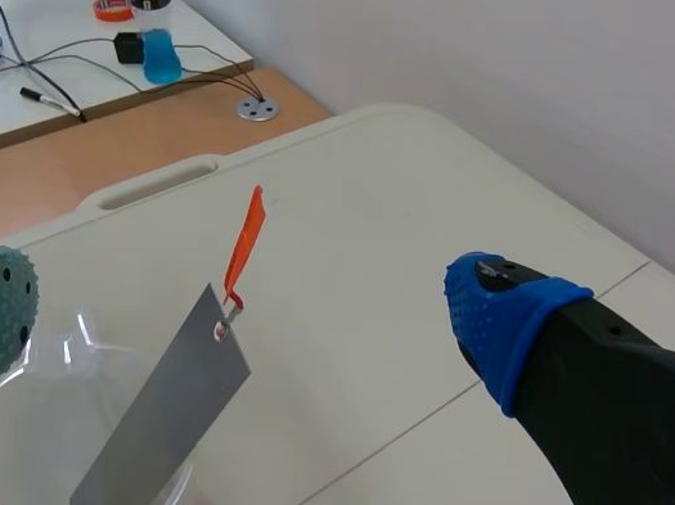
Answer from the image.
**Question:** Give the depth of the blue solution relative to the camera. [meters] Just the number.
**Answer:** 0.886

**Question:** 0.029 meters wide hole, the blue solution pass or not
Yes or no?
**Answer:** No.

